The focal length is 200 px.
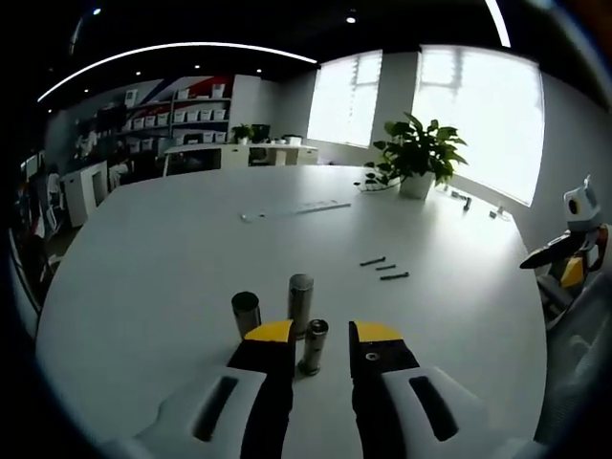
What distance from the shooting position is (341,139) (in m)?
3.352

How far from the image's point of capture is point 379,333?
0.091 meters

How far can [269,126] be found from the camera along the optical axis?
3460 mm

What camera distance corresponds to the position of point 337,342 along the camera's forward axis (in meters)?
0.175

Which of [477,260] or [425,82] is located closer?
[477,260]

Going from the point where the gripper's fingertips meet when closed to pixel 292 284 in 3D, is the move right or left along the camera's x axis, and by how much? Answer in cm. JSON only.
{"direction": "left", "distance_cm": 2.4}

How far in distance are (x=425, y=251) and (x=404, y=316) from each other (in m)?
0.205

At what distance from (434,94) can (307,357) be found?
2.925 m

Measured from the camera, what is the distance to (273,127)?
16.482 feet

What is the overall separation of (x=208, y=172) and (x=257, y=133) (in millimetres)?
3023

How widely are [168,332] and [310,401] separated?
0.483 feet

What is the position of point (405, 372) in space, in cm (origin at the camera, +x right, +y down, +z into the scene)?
(3.4, 5.3, 6.0)

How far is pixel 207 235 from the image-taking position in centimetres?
31.3

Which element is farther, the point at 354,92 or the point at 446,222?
the point at 354,92

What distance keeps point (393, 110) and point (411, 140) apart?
219.9 cm

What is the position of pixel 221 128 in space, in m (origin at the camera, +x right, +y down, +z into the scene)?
(-2.449, -2.644, 4.146)

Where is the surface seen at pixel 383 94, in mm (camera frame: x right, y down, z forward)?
(952, -2060, 2351)

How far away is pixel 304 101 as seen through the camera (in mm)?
3879

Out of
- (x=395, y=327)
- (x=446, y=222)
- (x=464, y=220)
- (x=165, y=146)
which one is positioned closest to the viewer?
(x=395, y=327)

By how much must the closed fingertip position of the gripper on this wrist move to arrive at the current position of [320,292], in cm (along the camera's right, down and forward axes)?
(-0.1, 1.1, 12.2)

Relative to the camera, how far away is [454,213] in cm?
70.1

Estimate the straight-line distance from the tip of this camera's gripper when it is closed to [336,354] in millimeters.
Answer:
71

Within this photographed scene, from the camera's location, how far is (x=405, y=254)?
346 millimetres

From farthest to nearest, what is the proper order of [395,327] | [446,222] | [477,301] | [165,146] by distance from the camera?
[165,146] > [446,222] > [477,301] > [395,327]

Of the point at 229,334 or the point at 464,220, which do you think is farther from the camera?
the point at 464,220

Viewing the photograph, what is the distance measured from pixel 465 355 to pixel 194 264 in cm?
36.3

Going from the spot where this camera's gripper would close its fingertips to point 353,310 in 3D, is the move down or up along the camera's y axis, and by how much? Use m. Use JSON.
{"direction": "down", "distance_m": 0.028}
